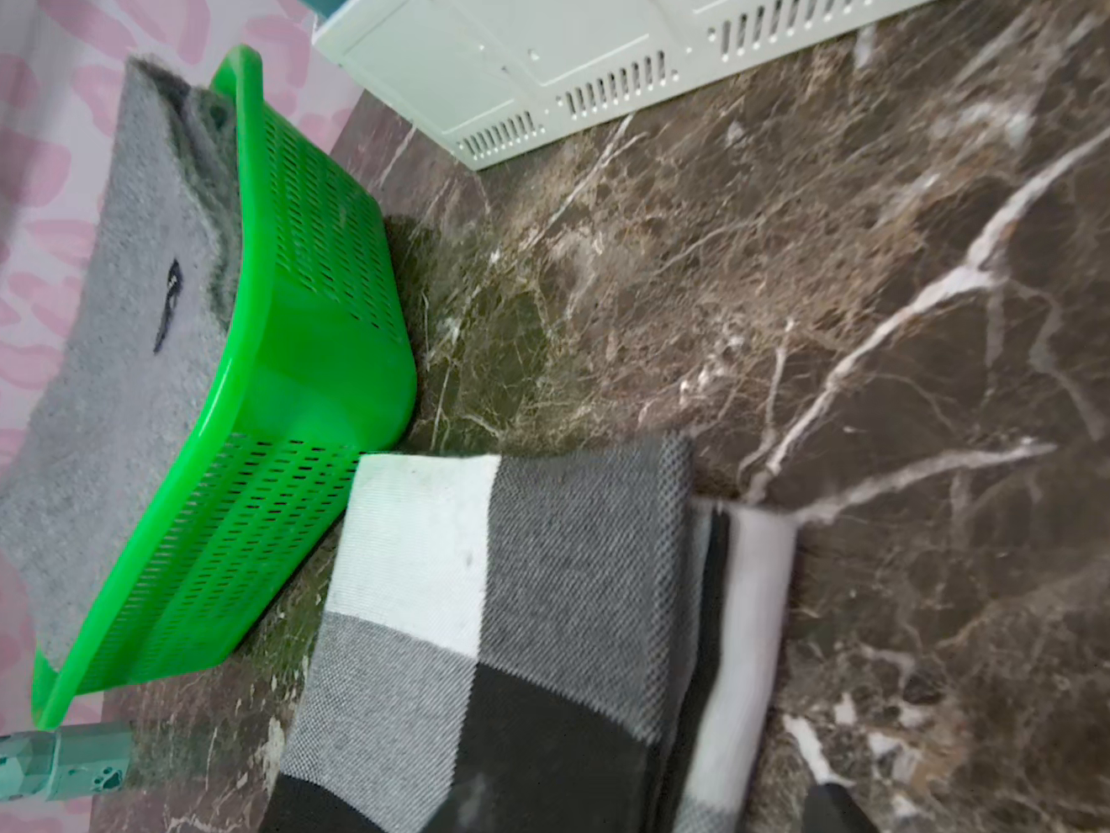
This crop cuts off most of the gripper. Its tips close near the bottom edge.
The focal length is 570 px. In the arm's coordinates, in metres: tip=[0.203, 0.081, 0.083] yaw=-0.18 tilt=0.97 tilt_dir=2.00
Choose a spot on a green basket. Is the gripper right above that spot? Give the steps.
Green basket: at (307, 342)
Going straight down, the gripper lands at: (820, 767)
Error right in the picture ≈ -0.191 m
Error up in the picture ≈ 0.153 m
Picture right, in the arm's axes = (cos(yaw), sin(yaw)) = (cos(-0.18), sin(-0.18)) = (0.984, -0.179)
Picture up, in the arm's axes = (-sin(yaw), cos(yaw)) = (0.179, 0.984)
Move = error right × picture right + error up × picture up = -0.191 × (0.984, -0.179) + 0.153 × (0.179, 0.984) = (-0.161, 0.185) m
Target = tip + move = (0.203, 0.081) + (-0.161, 0.185) = (0.042, 0.266) m
Distance to move = √((-0.161)² + 0.185²) = 0.245 m
Lined up (within 0.02 m)? 0.245 ≥ 0.02, so no
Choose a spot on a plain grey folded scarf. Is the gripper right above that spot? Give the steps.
Plain grey folded scarf: at (124, 342)
Going straight down, the gripper lands at: (820, 767)
Error right in the picture ≈ -0.376 m
Error up in the picture ≈ 0.203 m
Picture right, in the arm's axes = (cos(yaw), sin(yaw)) = (cos(-0.18), sin(-0.18)) = (0.984, -0.179)
Picture up, in the arm's axes = (-sin(yaw), cos(yaw)) = (0.179, 0.984)
Move = error right × picture right + error up × picture up = -0.376 × (0.984, -0.179) + 0.203 × (0.179, 0.984) = (-0.334, 0.267) m
Target = tip + move = (0.203, 0.081) + (-0.334, 0.267) = (-0.131, 0.348) m
Distance to move = √((-0.334)² + 0.267²) = 0.428 m
Lined up (within 0.02 m)? 0.428 ≥ 0.02, so no
